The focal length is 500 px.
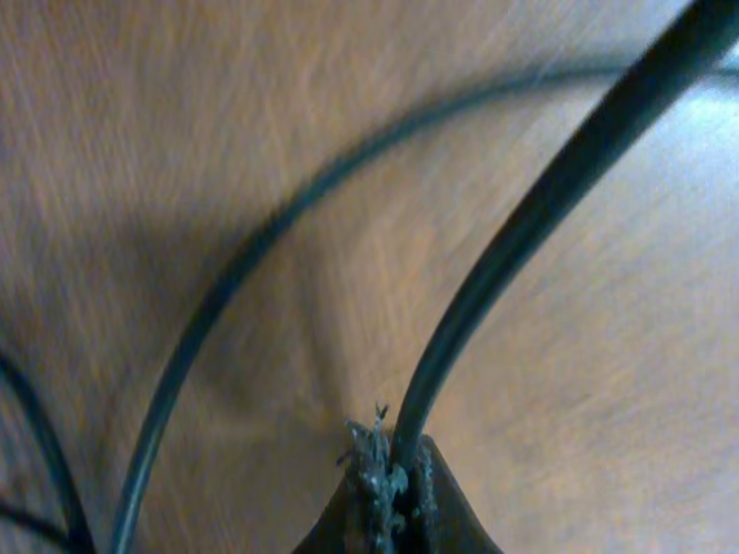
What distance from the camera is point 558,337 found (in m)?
0.09

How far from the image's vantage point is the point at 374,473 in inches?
2.97

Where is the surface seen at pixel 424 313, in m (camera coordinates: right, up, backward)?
(0.011, -0.007, -0.096)

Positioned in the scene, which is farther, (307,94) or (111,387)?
(111,387)

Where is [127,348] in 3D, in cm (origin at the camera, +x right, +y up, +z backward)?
(-5.2, -1.5, -11.1)

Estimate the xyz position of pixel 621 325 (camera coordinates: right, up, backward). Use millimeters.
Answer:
(46, -9, -89)

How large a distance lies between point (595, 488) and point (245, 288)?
0.08 m

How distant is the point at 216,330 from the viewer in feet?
0.35

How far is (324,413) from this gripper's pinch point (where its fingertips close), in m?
0.02

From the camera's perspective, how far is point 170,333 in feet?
0.35

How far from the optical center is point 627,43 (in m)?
0.08

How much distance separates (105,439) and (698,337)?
12.6 centimetres

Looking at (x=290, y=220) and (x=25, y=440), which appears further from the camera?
(x=25, y=440)

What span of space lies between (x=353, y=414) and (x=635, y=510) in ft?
0.19

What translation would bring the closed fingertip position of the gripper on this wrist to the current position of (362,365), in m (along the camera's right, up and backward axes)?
(-0.008, 0.017, -0.006)

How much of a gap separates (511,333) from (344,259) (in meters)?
0.04

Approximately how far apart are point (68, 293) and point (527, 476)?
0.339ft

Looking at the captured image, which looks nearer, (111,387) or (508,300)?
(508,300)

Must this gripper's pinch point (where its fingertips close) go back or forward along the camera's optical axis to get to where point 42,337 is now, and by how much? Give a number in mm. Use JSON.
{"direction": "forward", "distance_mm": 20}

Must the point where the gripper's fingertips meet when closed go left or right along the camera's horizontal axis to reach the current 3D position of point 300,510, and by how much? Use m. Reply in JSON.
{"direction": "left", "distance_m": 0.021}

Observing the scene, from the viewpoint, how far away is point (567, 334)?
0.298 feet

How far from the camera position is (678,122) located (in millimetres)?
79

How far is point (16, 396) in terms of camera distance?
119 millimetres

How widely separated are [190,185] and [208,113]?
14 mm

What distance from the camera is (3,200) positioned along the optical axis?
0.11 metres
